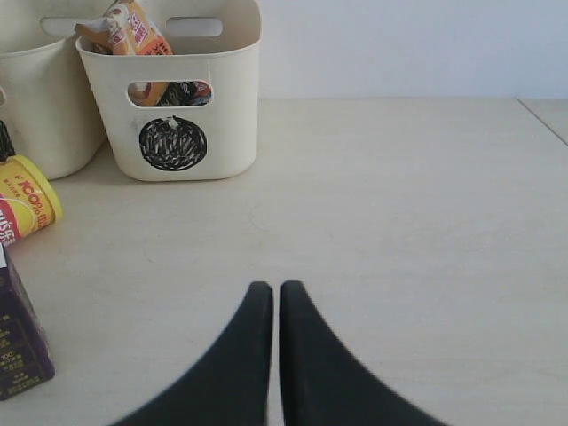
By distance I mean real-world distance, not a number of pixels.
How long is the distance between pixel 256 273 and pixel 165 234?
4.03 inches

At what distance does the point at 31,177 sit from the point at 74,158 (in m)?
0.10

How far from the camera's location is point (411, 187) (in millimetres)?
475

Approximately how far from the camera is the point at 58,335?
12.68 inches

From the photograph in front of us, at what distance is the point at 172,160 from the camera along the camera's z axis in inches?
18.15

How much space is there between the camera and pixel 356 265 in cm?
37.8

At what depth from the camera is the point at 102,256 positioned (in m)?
0.39

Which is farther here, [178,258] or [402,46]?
[402,46]

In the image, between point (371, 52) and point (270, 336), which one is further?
point (371, 52)

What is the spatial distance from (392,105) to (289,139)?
0.616ft

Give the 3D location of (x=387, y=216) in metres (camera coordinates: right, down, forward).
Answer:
(0.104, 0.022, 0.435)

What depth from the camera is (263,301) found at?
0.334ft

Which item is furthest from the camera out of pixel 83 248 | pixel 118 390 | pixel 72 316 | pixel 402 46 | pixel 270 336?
pixel 402 46

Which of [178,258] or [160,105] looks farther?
[160,105]

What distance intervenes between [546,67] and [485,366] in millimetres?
515

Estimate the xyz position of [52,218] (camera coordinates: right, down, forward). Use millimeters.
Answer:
(-210, 22, 404)

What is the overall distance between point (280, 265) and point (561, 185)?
32.7 centimetres

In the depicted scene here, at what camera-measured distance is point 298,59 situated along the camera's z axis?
0.63m

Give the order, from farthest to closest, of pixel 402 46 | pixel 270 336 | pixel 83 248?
pixel 402 46 → pixel 83 248 → pixel 270 336

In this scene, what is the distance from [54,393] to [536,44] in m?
0.69

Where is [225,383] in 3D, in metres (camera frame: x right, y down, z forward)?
(-0.009, 0.030, 0.070)

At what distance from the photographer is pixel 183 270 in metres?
0.37

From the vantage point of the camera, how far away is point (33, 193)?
383 mm
